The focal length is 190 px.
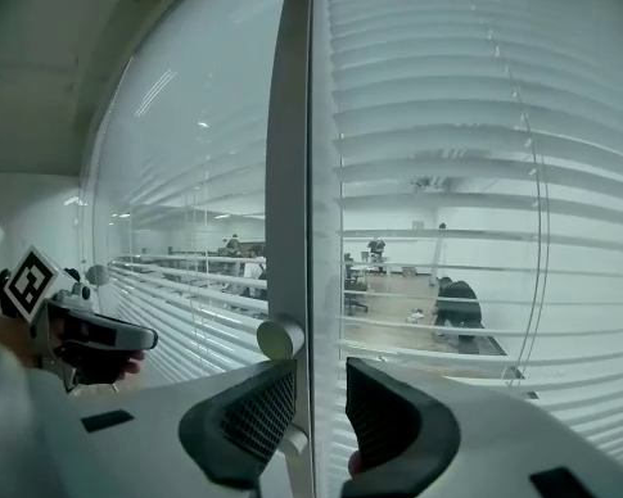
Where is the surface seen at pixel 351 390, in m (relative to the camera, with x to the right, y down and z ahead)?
(0.021, 0.077, 0.089)

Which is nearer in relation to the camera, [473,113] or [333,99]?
[473,113]

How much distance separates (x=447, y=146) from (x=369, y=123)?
63 millimetres

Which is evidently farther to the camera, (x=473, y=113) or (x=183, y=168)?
(x=183, y=168)

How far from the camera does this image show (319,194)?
5.82 inches

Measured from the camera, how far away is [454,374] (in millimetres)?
112

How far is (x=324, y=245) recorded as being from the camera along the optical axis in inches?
5.98

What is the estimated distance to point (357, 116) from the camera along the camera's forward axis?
14.2 cm

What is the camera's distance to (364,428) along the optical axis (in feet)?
0.239

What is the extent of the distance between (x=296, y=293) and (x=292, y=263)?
2.3 cm

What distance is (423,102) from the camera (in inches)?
4.68

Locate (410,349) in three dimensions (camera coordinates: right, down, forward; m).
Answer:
(0.079, 0.081, 0.132)

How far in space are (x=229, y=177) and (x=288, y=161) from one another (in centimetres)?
10.5

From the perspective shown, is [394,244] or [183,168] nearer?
[394,244]

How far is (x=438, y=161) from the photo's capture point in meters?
0.119

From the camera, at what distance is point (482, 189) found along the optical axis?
4.22 inches

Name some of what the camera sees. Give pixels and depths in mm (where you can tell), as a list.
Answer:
- small round knob (278, 339): 145 mm
- blinds (492, 194): 103 mm
- window post (293, 132)

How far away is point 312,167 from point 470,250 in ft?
0.436
